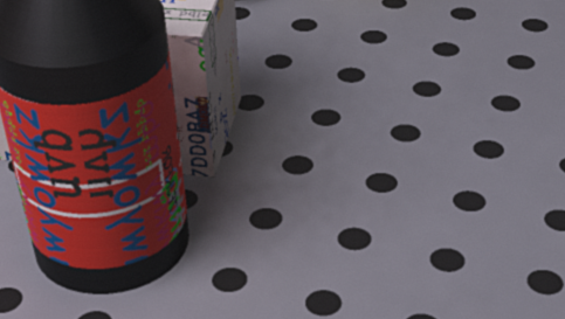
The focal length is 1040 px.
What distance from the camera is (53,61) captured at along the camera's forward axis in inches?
14.68

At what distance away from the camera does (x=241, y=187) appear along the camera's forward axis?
19.54 inches

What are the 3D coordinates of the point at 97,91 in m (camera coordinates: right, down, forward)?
(-0.067, -0.025, 0.382)

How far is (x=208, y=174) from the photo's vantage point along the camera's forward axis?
0.502 metres

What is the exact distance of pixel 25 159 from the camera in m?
0.408

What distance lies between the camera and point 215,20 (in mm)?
480

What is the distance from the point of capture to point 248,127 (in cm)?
53.5

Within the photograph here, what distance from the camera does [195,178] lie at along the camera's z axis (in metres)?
0.503

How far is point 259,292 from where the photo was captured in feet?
1.442

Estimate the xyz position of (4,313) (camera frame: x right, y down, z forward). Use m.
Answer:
(-0.116, 0.064, 0.434)

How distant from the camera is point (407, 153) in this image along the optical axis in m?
0.514
